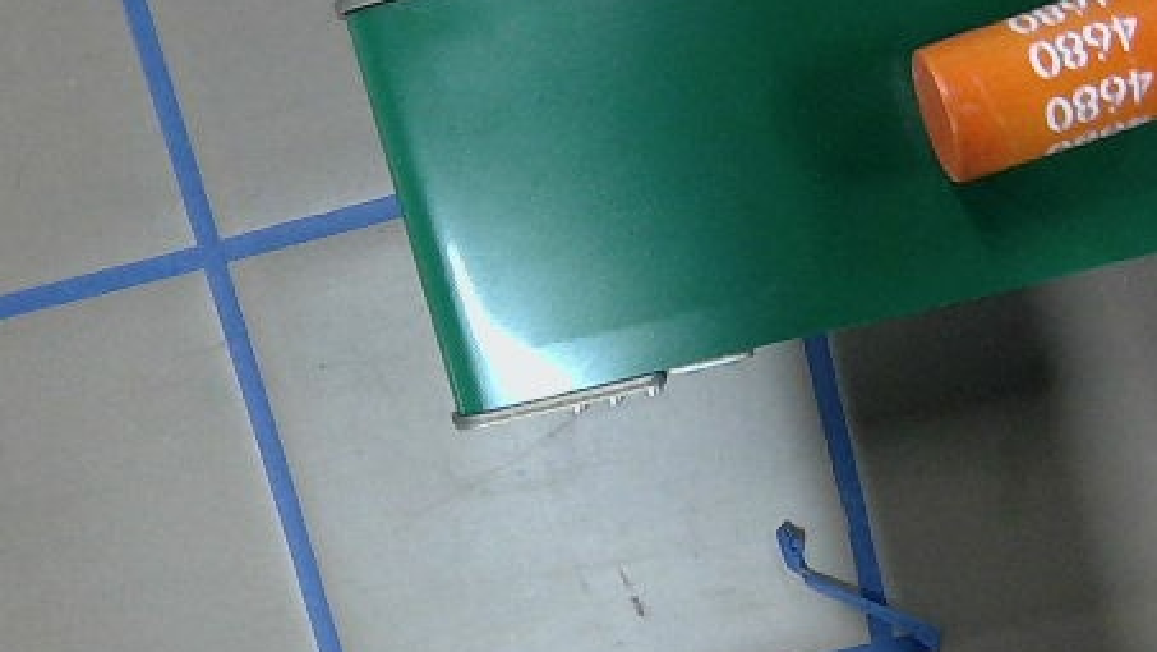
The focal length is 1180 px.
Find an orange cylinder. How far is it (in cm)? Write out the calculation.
Position in the image: (1094, 65)
Opposite edges: (1035, 8), (1081, 143)
Apparent size = √((1081 - 1035)² + (143 - 8)²) = 143 px
Real size ≈ 4.6 cm
Depth = focal length × real size / apparent size = 1180 × 4.6 / 143 = 38.0 cm
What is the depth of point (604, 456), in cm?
51.0
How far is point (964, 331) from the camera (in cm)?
49.8
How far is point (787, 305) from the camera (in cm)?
42.3
